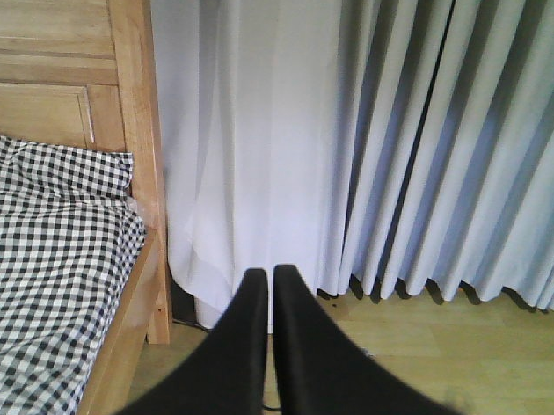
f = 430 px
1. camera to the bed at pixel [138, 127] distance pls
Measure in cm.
approximately 90.6 cm
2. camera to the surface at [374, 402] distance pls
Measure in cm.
approximately 6.2 cm
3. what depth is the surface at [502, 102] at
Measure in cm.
approximately 115.6 cm
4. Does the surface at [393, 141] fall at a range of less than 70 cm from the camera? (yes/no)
no
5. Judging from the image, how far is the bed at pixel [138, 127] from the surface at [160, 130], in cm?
approximately 11.1 cm
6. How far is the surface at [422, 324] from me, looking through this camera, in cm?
approximately 140.9 cm
